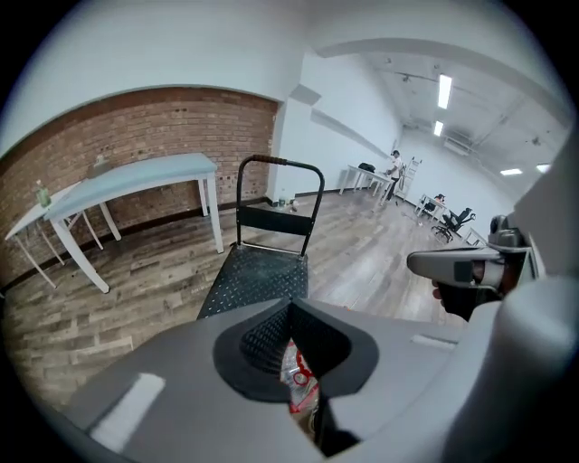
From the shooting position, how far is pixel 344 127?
215.2 centimetres

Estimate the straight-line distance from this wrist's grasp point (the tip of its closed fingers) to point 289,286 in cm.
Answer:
75.2

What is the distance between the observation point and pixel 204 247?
3.722ft

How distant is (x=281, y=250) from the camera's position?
1.017 m

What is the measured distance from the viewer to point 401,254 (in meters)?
1.544

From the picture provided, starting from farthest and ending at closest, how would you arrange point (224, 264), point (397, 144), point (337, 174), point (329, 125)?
point (397, 144), point (337, 174), point (329, 125), point (224, 264)

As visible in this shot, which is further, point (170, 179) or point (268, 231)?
point (268, 231)

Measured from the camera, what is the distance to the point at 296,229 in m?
0.861

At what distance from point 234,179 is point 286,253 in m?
1.183

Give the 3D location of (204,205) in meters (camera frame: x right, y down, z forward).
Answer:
(-0.970, -0.298, 1.432)

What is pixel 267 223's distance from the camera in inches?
33.57

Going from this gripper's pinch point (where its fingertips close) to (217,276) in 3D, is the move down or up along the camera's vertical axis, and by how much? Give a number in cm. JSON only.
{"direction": "down", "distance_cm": 22.7}

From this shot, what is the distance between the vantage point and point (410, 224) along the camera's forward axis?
253.9 cm

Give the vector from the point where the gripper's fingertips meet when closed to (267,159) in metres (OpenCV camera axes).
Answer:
(-0.120, -0.441, 0.571)

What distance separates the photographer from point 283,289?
77.9 centimetres

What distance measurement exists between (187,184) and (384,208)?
3951 millimetres

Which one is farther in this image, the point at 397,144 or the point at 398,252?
the point at 397,144

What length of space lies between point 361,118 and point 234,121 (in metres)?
2.645

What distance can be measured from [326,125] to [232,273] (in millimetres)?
2535

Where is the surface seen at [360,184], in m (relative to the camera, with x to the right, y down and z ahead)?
(2.246, -1.467, 3.803)

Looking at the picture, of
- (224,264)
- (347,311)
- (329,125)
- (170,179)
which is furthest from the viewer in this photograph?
(329,125)

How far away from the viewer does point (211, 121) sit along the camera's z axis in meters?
1.035

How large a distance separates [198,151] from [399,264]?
2.607 m

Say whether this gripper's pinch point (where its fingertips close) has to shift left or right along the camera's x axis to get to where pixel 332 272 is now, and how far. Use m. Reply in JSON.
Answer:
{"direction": "right", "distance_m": 0.392}

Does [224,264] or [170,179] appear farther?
[224,264]

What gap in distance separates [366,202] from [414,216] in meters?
1.885

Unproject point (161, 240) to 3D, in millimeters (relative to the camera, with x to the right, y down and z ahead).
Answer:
(-1260, 89, 1066)
